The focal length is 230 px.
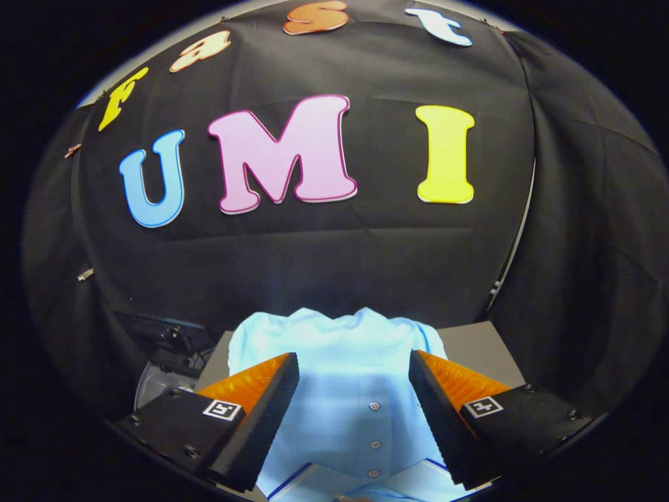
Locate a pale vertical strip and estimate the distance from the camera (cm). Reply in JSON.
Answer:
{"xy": [524, 217], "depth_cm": 51.4}

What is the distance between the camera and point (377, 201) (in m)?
0.51

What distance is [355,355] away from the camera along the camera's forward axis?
21.3 centimetres

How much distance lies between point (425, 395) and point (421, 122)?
0.56m

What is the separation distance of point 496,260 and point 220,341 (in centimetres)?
72.9

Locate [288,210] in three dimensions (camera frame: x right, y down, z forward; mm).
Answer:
(-111, -113, 537)

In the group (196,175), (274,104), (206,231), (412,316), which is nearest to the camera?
(274,104)

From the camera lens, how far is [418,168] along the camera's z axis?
0.47 m

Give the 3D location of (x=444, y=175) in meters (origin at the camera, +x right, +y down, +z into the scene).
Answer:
(0.253, -0.209, 0.467)

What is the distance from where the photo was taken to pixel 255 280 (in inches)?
24.58

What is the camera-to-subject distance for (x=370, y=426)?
0.15 metres

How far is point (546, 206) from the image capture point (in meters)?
0.43

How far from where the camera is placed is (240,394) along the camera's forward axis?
0.279 ft

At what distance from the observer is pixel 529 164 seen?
42.7cm

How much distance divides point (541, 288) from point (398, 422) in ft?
2.14

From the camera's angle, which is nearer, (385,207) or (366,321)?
(366,321)

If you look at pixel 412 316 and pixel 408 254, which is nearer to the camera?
pixel 408 254

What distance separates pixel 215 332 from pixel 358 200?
2.398ft
